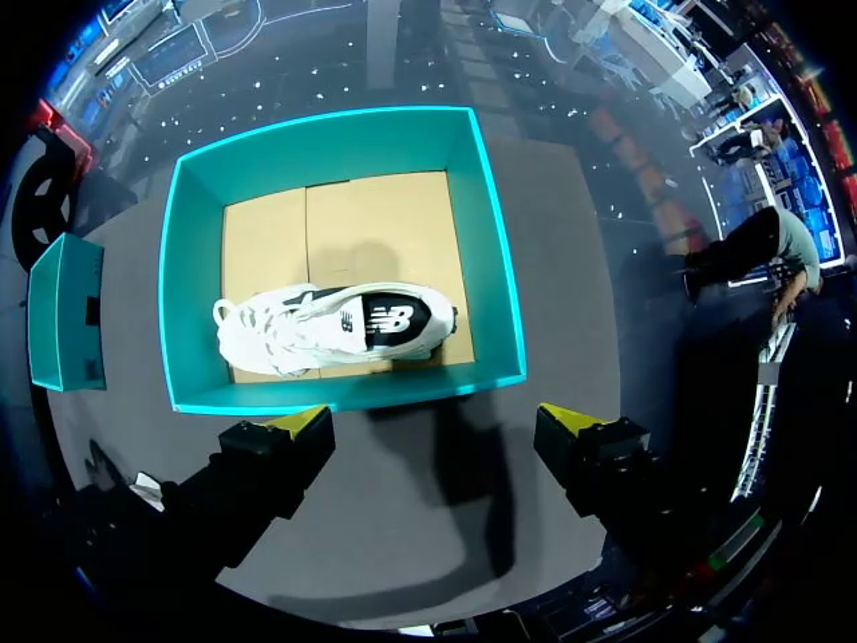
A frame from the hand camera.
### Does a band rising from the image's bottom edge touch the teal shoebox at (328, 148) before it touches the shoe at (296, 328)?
No.

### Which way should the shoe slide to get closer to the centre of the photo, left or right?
Right.

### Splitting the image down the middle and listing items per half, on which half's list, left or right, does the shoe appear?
Left.

